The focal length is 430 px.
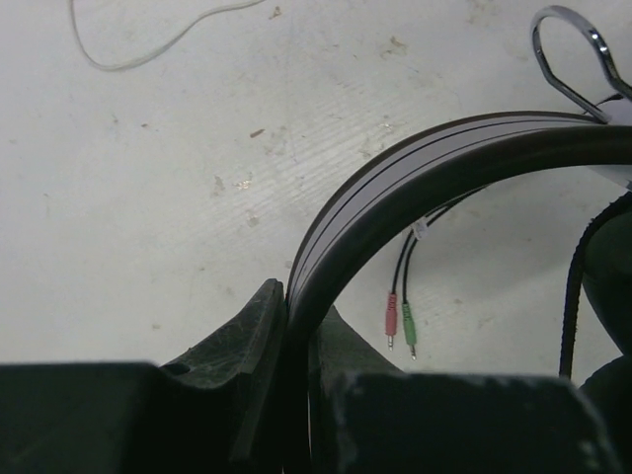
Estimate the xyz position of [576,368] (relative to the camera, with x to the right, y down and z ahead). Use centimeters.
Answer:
(20.6, 10.4, 33.5)

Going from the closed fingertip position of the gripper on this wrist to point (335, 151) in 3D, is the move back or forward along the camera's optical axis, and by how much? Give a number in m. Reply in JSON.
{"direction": "forward", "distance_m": 0.190}

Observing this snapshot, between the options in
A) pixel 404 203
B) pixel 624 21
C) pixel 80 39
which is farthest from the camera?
pixel 80 39

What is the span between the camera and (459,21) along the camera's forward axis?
12.35 inches

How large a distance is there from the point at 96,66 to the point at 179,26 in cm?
8.0

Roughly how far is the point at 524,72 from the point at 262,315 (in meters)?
0.300

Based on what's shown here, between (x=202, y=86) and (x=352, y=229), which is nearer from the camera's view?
(x=352, y=229)

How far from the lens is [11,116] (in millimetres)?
374

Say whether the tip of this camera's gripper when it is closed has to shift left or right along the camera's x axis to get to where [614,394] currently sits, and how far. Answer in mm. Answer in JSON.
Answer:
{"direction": "right", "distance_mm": 102}

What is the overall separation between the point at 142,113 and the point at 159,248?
0.115 meters

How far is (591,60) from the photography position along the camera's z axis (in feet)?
1.002

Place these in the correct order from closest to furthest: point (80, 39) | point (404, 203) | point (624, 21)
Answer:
point (404, 203), point (624, 21), point (80, 39)

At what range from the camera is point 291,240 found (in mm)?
354

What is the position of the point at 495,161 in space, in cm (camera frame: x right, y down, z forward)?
(3.5, -1.5, 8.3)

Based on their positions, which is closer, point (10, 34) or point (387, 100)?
point (387, 100)

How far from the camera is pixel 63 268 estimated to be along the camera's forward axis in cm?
38.8

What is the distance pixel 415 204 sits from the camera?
85 millimetres

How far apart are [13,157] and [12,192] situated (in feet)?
0.103

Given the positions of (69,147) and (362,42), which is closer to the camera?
(362,42)

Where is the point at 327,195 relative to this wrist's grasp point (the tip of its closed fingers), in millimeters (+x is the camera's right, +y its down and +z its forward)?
(15, -52, 196)

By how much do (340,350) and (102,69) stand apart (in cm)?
36.6

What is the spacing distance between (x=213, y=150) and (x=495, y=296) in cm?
25.6

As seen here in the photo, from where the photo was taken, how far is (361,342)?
0.297 ft

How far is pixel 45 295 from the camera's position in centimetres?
39.5

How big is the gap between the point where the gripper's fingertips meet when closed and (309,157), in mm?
211

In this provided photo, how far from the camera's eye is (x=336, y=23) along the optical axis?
0.326 metres

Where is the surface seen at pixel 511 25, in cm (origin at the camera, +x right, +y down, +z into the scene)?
(14.1, -15.3, 30.9)
